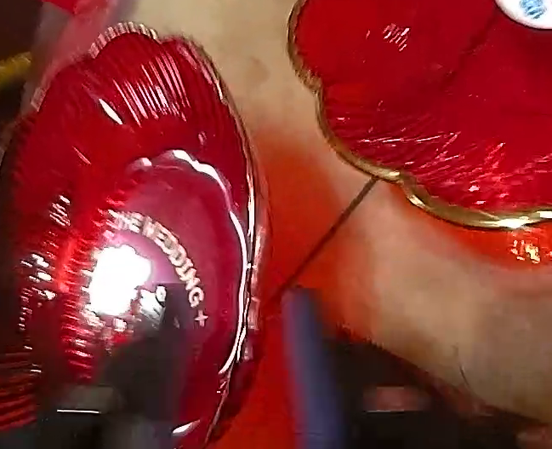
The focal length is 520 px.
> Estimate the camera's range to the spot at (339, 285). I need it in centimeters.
19.4cm.
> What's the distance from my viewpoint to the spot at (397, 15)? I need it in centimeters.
15.6cm.
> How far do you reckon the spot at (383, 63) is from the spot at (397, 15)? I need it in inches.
0.7in.
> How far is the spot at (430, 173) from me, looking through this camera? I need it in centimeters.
12.4cm.
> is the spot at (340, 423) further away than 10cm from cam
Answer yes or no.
No.
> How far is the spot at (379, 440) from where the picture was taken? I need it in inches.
3.1in.
